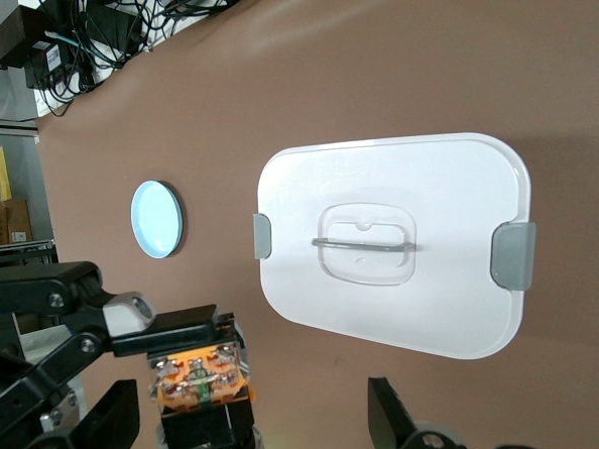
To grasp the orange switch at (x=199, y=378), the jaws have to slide left.
